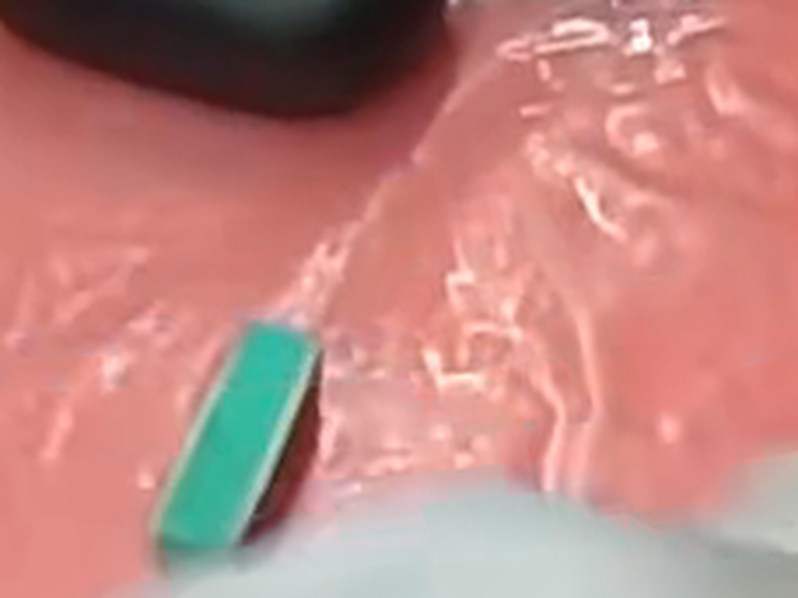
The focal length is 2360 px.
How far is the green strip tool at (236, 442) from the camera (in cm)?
35.5
